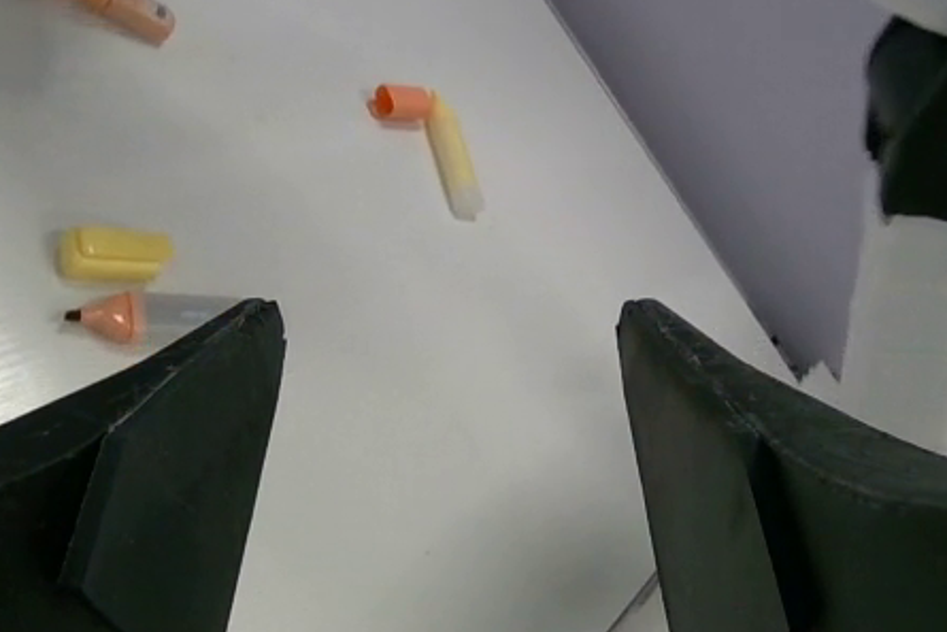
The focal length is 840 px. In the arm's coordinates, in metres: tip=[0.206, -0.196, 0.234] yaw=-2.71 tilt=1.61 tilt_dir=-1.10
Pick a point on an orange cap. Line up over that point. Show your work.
Orange cap: pixel (396, 103)
Going straight down, the gripper lands at: (39, 625)
Error right in the image ~ 0.110 m
Error up in the image ~ 0.344 m
Image right, in the arm's axes = (cos(yaw), sin(yaw)) = (cos(-2.71), sin(-2.71)) = (-0.908, -0.418)
Image up, in the arm's axes = (-sin(yaw), cos(yaw)) = (0.418, -0.908)
Move = error right * image right + error up * image up = 0.110 * (-0.908, -0.418) + 0.344 * (0.418, -0.908) = (0.044, -0.358) m
Goal = tip + move = (0.206, -0.196) + (0.044, -0.358) = (0.250, -0.554) m
Distance to move = sqrt(0.044**2 + (-0.358)**2) = 0.361 m
Lined up before the move (within 0.02 m)? 0.361 >= 0.02, so no
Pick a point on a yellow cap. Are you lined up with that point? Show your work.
Yellow cap: pixel (94, 254)
Going straight down, the gripper lands at: (39, 625)
Error right in the image ~ -0.030 m, after correcting for the viewing angle (in raw pixels, the point is right of the landing spot)
Error up in the image ~ 0.140 m
Image right, in the arm's axes = (cos(yaw), sin(yaw)) = (cos(-2.71), sin(-2.71)) = (-0.908, -0.418)
Image up, in the arm's axes = (-sin(yaw), cos(yaw)) = (0.418, -0.908)
Move = error right * image right + error up * image up = -0.030 * (-0.908, -0.418) + 0.140 * (0.418, -0.908) = (0.086, -0.115) m
Goal = tip + move = (0.206, -0.196) + (0.086, -0.115) = (0.292, -0.311) m
Distance to move = sqrt(0.086**2 + (-0.115)**2) = 0.144 m
Lined up (within 0.02 m)? 0.144 >= 0.02, so no
